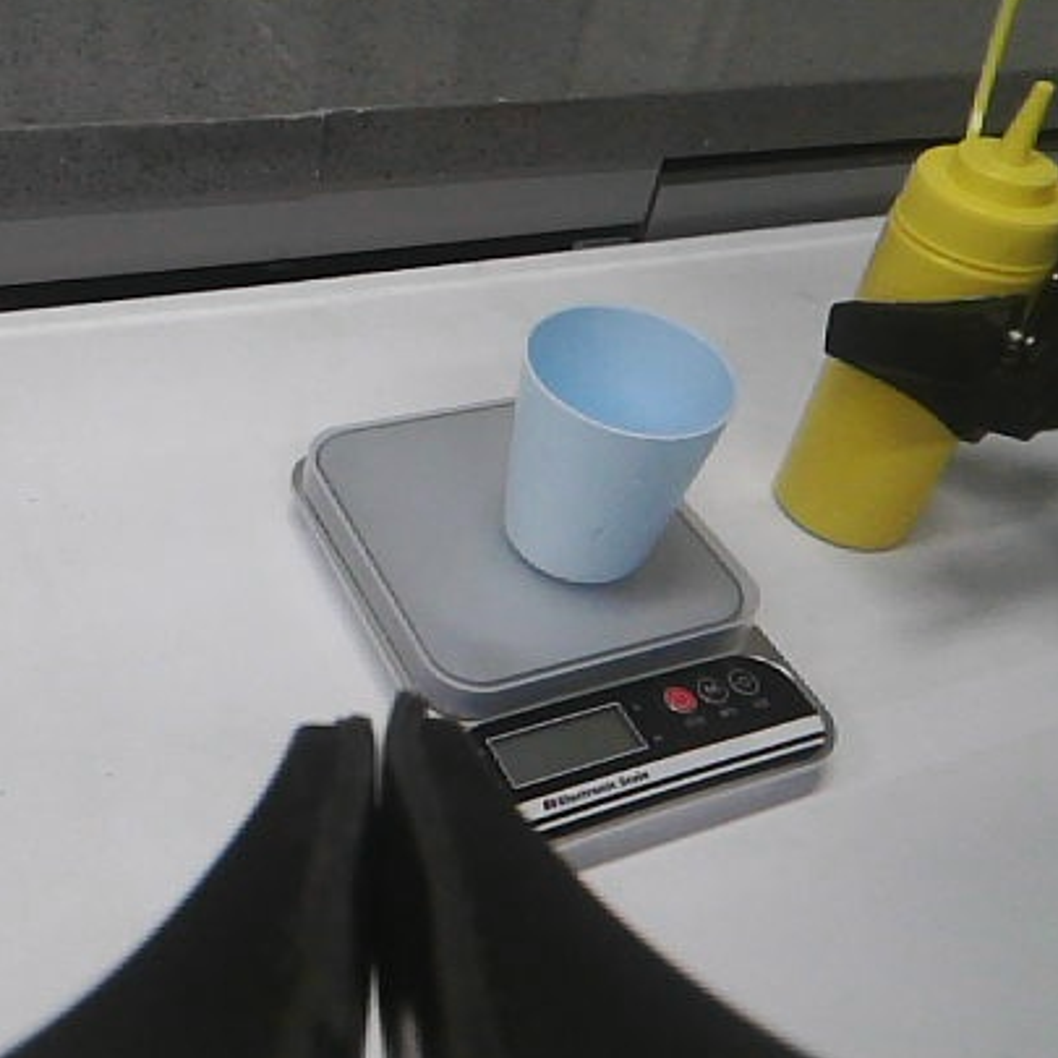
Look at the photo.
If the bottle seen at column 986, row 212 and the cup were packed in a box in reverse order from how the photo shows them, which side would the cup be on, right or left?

right

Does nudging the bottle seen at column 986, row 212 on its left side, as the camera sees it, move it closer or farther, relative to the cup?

farther

